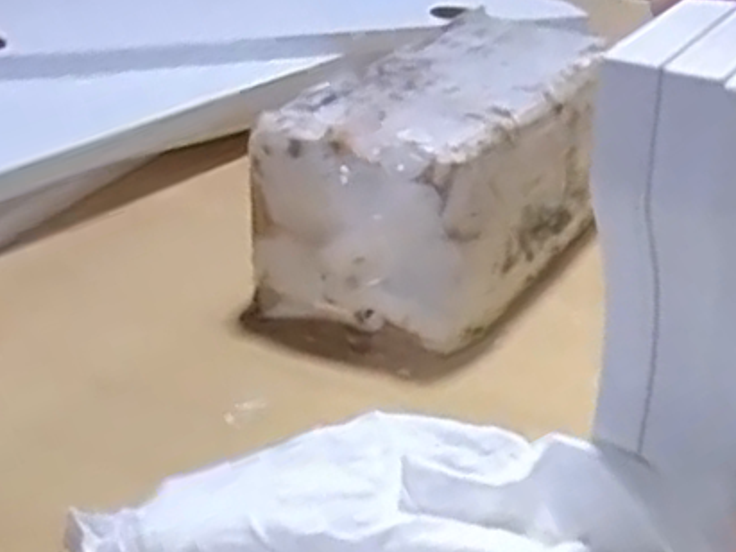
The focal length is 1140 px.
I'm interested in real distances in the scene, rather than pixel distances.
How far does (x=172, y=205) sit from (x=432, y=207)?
216mm

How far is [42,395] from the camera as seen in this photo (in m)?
0.488

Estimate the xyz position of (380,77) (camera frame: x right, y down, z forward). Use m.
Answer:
(0.006, -0.093, 0.534)

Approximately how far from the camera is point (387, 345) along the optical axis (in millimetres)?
499

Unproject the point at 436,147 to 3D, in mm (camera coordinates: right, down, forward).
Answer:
(28, -52, 463)

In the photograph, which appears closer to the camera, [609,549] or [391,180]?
[609,549]

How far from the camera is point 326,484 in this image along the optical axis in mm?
378

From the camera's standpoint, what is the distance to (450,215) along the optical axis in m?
0.467

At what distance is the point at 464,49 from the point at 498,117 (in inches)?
3.73

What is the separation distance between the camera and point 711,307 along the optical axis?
0.916ft

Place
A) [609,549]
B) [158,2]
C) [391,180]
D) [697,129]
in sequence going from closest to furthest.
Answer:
[697,129] → [609,549] → [391,180] → [158,2]

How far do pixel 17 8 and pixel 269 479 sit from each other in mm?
526

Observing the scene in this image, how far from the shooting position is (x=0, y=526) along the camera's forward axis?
408 mm

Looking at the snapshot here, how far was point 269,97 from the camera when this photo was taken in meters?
0.685

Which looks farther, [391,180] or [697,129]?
[391,180]

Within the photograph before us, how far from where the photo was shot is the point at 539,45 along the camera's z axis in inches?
22.90

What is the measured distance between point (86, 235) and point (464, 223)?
0.737ft

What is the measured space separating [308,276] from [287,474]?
0.129 m

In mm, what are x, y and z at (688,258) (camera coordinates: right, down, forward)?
(79, -4, 277)

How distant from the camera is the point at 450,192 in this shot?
463 mm

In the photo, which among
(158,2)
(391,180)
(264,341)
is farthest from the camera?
(158,2)

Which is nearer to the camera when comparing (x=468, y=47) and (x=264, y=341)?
(x=264, y=341)

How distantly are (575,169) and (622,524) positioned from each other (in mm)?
260
